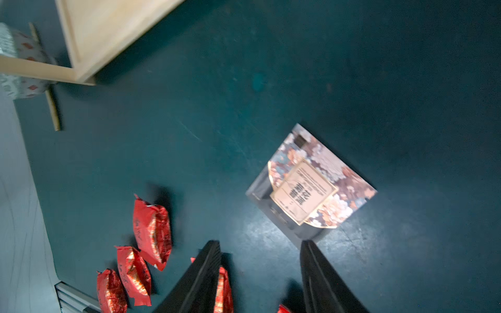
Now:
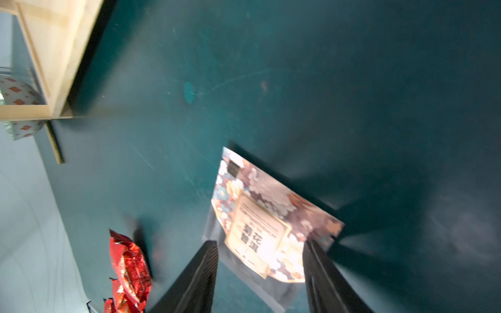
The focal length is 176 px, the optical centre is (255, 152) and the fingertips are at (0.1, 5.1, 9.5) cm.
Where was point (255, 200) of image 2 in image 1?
[313, 167]
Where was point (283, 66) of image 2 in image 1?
[346, 76]
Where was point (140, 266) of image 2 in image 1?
[165, 229]
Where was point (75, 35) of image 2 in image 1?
[149, 14]
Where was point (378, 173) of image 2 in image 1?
[402, 158]
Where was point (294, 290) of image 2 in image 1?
[323, 233]
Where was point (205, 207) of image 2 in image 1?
[254, 174]
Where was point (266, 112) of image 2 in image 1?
[328, 106]
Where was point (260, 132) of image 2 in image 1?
[321, 120]
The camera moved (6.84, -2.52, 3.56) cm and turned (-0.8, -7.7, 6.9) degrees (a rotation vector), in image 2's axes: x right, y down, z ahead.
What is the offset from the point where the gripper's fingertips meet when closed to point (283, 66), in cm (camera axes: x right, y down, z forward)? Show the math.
Match in image 1: (346, 76)
Lens distortion: small
Without the rotation = (346, 76) rotated by (0.8, 7.7, -6.9) degrees = (368, 54)
Disparity in x = 368 − 283 = 85 px
Pixels from centre = 368 − 255 = 113 px
Depth = (focal length × move right − pixels from centre × move ahead) ÷ disparity = (176 × 6.84 − 113 × 3.56) ÷ 85 = (1203.84 − 402.28) ÷ 85 = 801.56 ÷ 85 = 9.4 cm
Right of the camera ≈ 1.5 cm
Down from the camera ≈ -4.3 cm
From the fingertips = (right, down, depth) − fingertips = (1.5, -4.3, 9.4) − (0.1, 5.1, 9.5) = (1.4, -9.4, -0.1) cm
Would closing now pinch that exact spot? no
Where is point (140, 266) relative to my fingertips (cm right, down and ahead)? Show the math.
Match in image 1: (165, 229)
Lens distortion: small
Without the rotation = (165, 229) rotated by (0.8, 7.7, -6.9) degrees = (202, 230)
Disparity in x = 202 − 140 = 62 px
Pixels from centre = 202 − 255 = -53 px
Depth = (focal length × move right − pixels from centre × move ahead) ÷ disparity = (176 × 6.84 − (-53) × 3.56) ÷ 62 = (1203.84 − (-188.68)) ÷ 62 = 1392.52 ÷ 62 = 22.5 cm
Right of the camera ≈ -14.8 cm
Down from the camera ≈ 13.7 cm
From the fingertips = (right, down, depth) − fingertips = (-14.8, 13.7, 22.5) − (0.1, 5.1, 9.5) = (-14.9, 8.6, 13.0) cm
Would closing now pinch that exact spot? no
